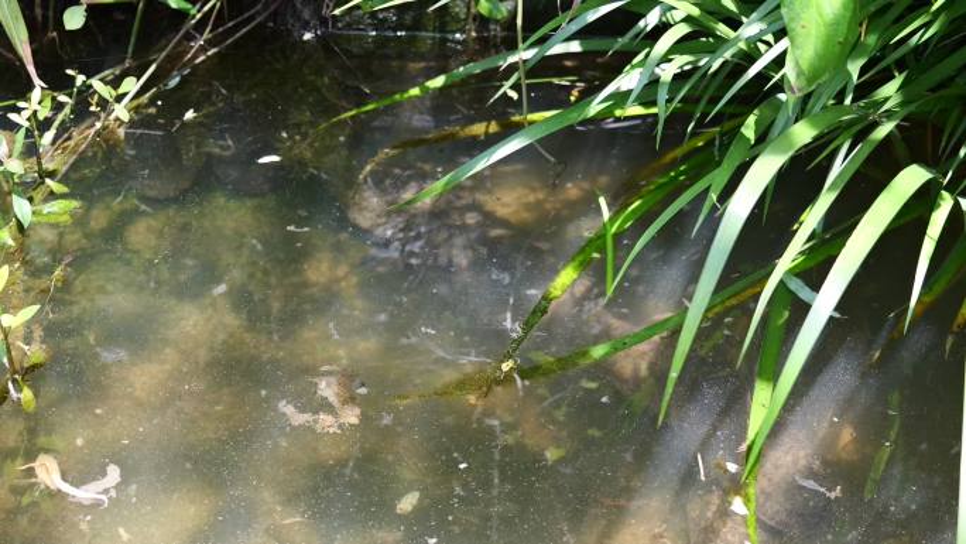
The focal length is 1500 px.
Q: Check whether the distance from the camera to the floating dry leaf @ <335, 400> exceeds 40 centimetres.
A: Yes
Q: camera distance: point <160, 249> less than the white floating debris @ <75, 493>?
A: No
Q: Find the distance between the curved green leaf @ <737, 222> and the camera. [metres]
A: About 0.882 metres.
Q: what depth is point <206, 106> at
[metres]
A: About 1.342 metres from the camera.
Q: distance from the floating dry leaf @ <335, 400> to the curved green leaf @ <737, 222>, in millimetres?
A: Straight line: 295 millimetres.
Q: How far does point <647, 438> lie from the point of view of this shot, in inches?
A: It's 38.1 inches away.
